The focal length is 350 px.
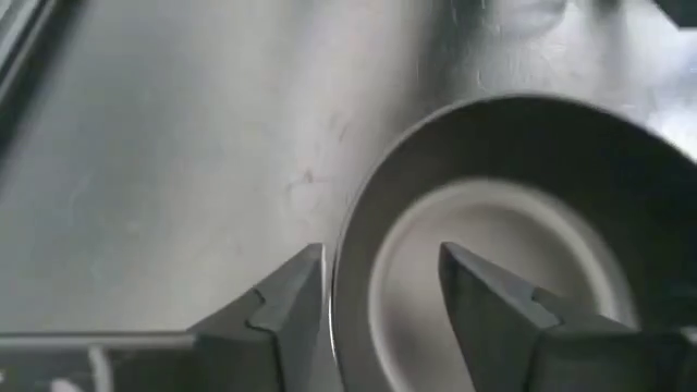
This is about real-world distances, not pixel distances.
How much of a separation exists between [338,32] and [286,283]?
10.43 inches

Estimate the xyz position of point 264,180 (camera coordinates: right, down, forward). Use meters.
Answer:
(-0.059, -0.013, 0.237)

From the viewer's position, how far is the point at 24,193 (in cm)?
21.2

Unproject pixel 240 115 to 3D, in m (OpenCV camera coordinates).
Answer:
(-0.079, -0.060, 0.251)

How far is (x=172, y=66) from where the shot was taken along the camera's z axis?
25.6 centimetres

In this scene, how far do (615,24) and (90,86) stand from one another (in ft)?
1.532

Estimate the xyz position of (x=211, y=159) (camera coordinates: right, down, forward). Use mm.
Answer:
(-94, -27, 237)

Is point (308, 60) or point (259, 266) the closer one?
point (259, 266)

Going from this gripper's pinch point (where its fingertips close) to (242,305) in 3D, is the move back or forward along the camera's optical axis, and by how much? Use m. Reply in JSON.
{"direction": "back", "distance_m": 0.043}

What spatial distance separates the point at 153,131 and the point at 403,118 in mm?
179

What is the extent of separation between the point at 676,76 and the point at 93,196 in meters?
0.501

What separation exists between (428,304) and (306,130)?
0.474 feet

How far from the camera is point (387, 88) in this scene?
0.912 feet

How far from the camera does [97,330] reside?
0.193 meters

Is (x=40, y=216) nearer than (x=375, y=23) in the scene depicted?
Yes

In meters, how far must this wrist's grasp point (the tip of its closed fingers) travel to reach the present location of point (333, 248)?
0.122

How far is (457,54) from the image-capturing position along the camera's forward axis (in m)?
0.300

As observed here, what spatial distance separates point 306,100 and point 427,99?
9.6 centimetres

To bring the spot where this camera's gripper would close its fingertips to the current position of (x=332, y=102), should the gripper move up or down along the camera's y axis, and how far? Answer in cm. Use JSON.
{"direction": "up", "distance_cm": 9.2}

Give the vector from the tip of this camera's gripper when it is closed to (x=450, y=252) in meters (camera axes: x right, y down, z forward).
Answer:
(0.017, -0.005, -0.012)

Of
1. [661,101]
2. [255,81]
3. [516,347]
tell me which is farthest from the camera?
[661,101]

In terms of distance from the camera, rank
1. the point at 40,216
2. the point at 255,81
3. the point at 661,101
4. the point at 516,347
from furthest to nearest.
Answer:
1. the point at 661,101
2. the point at 255,81
3. the point at 40,216
4. the point at 516,347

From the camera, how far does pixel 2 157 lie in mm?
217

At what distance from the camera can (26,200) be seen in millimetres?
211

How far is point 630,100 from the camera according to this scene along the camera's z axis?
31.5 cm

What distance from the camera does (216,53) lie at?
0.265m
